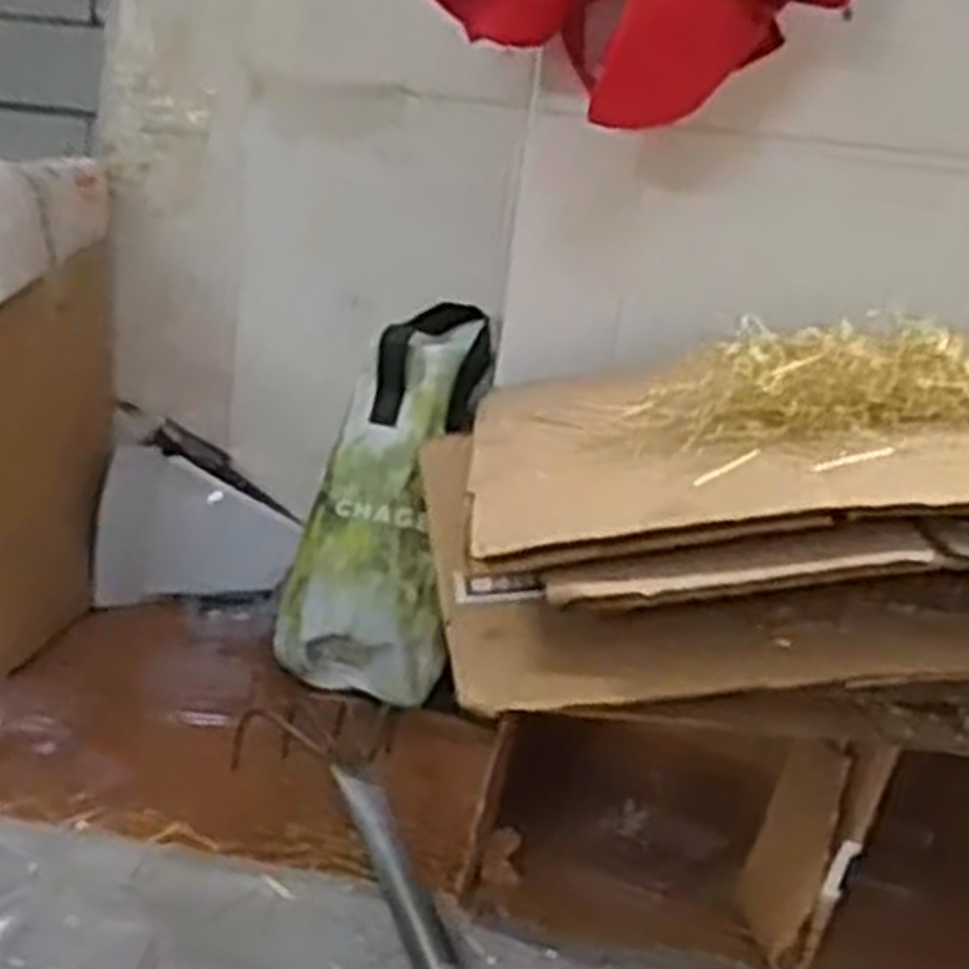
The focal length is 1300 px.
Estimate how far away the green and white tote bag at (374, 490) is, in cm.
104.0
